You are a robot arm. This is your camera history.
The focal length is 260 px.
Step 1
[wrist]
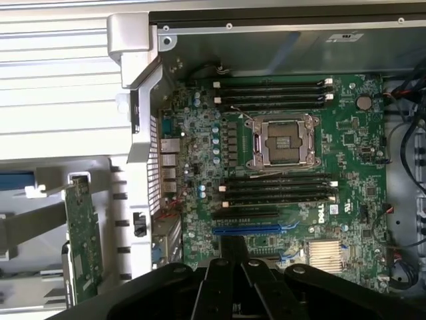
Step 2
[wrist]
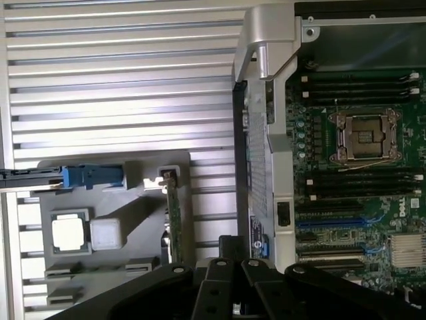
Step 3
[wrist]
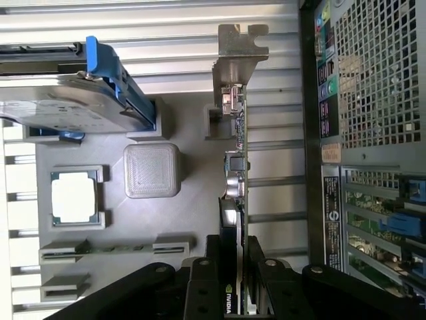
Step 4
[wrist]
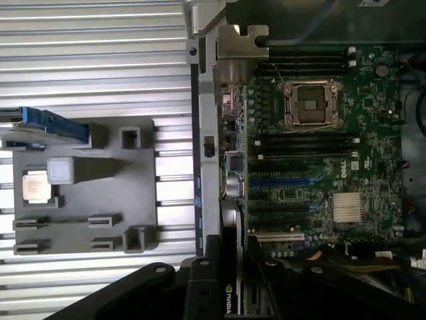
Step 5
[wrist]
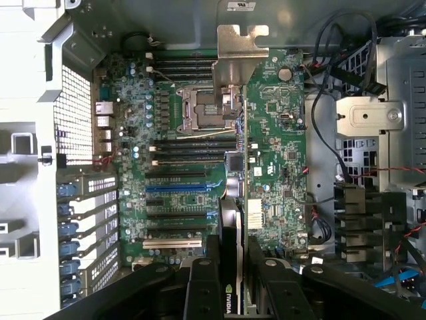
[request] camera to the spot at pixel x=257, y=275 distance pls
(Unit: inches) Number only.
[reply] 4.3
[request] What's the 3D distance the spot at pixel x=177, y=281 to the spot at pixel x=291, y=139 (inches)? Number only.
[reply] 13.0
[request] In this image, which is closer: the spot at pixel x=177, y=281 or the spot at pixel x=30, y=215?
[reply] spot at pixel x=177, y=281
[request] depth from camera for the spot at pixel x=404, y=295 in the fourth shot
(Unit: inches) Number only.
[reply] 13.3
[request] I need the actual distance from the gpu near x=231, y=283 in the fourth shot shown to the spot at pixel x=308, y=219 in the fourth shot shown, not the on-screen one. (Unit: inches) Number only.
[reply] 11.3
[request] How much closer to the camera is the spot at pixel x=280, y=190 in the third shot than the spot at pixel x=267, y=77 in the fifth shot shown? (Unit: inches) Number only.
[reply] 4.3
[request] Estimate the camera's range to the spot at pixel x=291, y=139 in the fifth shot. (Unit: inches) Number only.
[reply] 15.7
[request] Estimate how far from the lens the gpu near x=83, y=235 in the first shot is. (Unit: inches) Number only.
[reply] 12.6
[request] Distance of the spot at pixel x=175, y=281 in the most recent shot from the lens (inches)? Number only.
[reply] 4.2
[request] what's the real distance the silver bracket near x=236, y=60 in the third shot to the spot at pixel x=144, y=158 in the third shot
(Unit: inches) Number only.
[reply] 2.8
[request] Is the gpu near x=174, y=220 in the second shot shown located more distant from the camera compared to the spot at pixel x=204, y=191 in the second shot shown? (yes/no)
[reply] no
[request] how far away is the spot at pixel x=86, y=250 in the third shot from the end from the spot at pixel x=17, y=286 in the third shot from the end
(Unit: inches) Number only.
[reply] 3.7
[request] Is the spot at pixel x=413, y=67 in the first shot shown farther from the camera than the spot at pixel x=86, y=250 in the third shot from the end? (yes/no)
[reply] yes
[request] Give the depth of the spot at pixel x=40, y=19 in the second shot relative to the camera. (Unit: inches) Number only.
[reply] 14.7
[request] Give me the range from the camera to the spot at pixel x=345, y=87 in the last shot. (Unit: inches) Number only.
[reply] 15.7
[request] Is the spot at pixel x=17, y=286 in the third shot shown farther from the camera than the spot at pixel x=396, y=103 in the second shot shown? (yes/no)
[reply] no
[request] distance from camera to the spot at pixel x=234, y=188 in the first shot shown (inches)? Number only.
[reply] 13.9
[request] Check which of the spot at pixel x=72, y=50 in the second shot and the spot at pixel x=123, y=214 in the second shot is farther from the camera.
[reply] spot at pixel x=72, y=50 in the second shot
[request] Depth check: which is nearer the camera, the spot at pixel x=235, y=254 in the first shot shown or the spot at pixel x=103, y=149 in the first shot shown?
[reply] spot at pixel x=235, y=254 in the first shot shown
